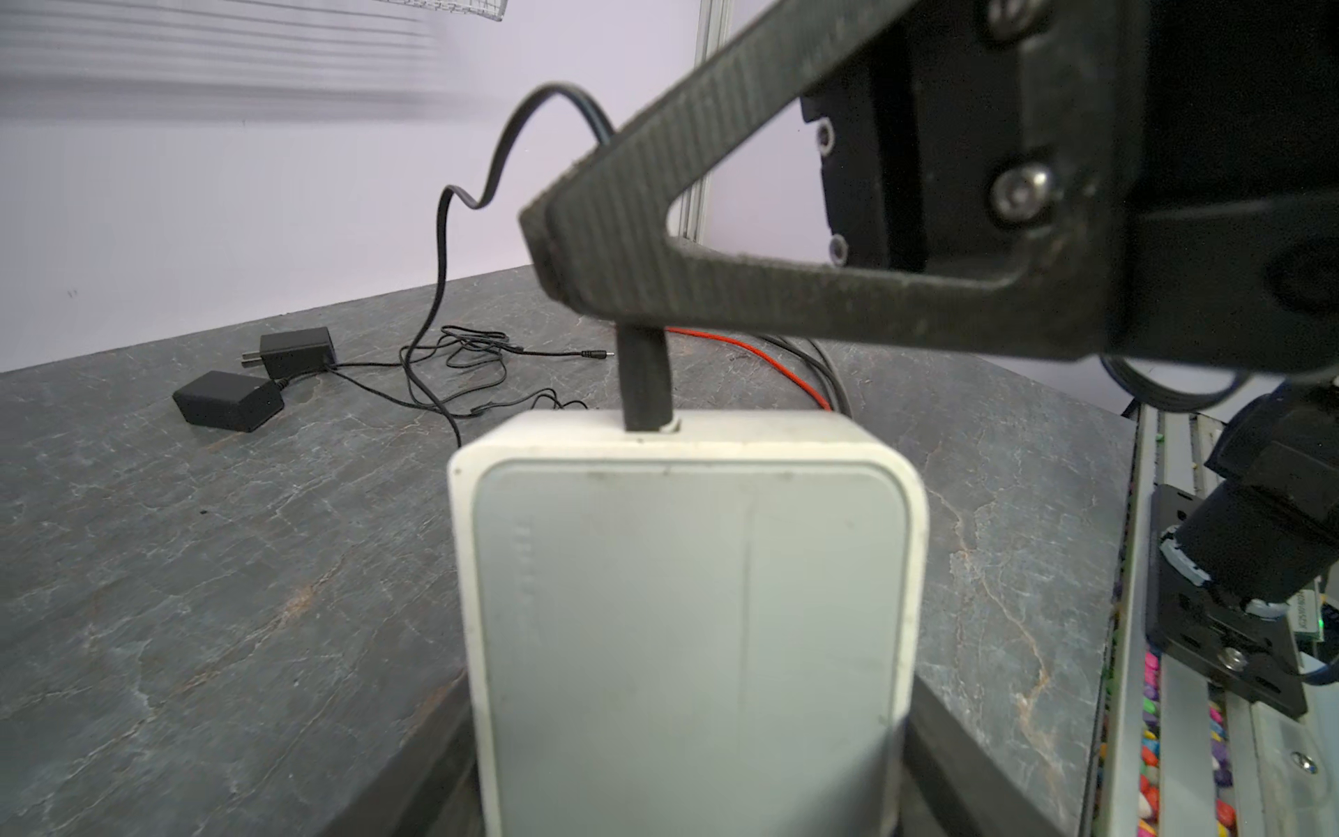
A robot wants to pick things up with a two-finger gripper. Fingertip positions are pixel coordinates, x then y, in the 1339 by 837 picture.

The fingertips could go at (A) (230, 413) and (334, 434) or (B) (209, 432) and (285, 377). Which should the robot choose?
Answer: B

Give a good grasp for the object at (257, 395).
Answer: [[163, 424], [306, 384]]

